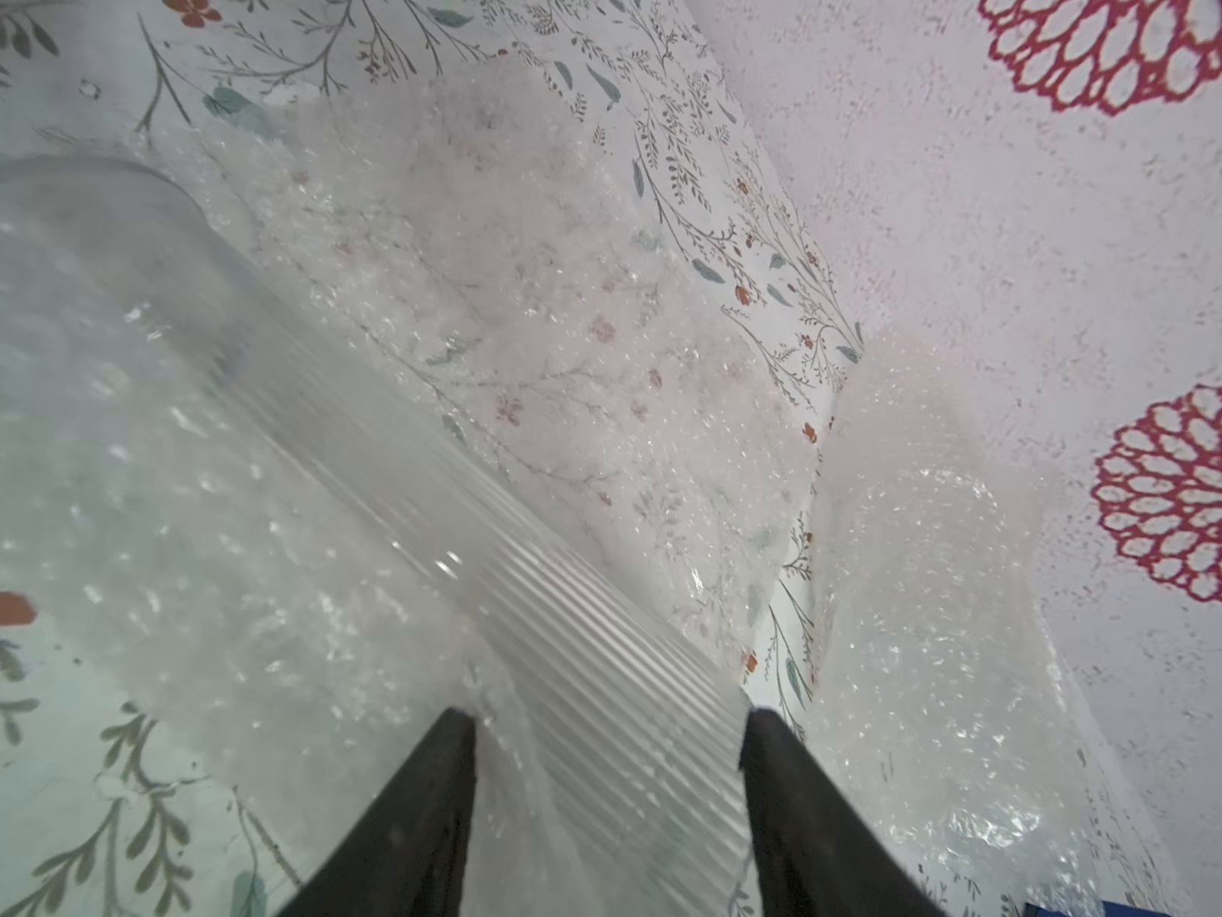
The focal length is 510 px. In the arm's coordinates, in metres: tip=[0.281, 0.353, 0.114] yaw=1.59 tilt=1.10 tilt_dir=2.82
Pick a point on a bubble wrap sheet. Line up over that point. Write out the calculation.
Bubble wrap sheet: at (945, 737)
Where the gripper would land: (447, 756)
Gap right in the picture ~ 0.215 m
Gap up in the picture ~ 0.011 m
Picture right, in the arm's axes = (cos(yaw), sin(yaw)) = (cos(1.59), sin(1.59)) = (-0.019, 1.000)
Picture up, in the arm's axes = (-sin(yaw), cos(yaw)) = (-1.000, -0.019)
Move = gap right * picture right + gap up * picture up = 0.215 * (-0.019, 1.000) + 0.011 * (-1.000, -0.019) = (-0.015, 0.215) m
Goal = tip + move = (0.281, 0.353) + (-0.015, 0.215) = (0.266, 0.568) m
Distance to move = sqrt((-0.015)**2 + 0.215**2) = 0.216 m
Lined up to begin with (within 0.02 m)? 0.216 >= 0.02, so no
